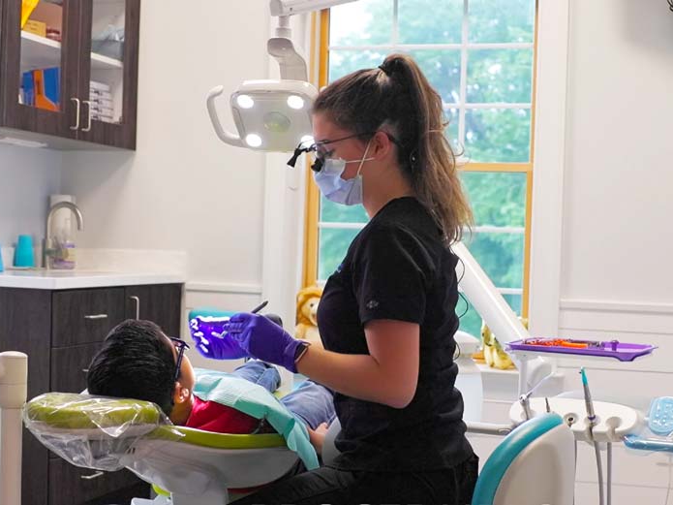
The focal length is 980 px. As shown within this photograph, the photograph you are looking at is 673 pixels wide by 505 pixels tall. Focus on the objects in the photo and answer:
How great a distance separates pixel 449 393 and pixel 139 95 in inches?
109

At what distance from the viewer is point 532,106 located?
376 centimetres

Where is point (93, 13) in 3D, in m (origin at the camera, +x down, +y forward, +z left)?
(-0.94, 3.85, 0.95)

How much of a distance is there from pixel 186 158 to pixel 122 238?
44 cm

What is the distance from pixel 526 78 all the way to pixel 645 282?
0.90 metres

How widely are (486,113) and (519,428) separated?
2376 mm

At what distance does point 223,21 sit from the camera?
3.97 meters

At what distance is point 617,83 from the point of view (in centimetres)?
357

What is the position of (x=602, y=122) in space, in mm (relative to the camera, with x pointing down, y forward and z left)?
(-473, 3587, -970)

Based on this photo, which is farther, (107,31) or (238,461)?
(107,31)

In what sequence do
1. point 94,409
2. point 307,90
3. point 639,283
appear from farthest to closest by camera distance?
1. point 639,283
2. point 307,90
3. point 94,409

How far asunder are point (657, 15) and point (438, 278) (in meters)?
2.36

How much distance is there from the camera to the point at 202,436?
1.57 metres

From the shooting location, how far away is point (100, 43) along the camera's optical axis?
3.89 m

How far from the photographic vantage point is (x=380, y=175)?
5.53 feet

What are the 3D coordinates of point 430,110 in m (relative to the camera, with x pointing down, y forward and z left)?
(-0.24, 1.69, -0.16)

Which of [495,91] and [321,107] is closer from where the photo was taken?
[321,107]

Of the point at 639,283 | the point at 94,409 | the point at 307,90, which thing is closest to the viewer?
the point at 94,409

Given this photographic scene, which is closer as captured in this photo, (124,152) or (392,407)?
(392,407)

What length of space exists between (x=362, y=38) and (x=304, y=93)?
1959 mm

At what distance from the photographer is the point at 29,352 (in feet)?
10.7

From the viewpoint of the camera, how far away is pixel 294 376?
356 centimetres

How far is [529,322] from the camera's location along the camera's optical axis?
363 centimetres
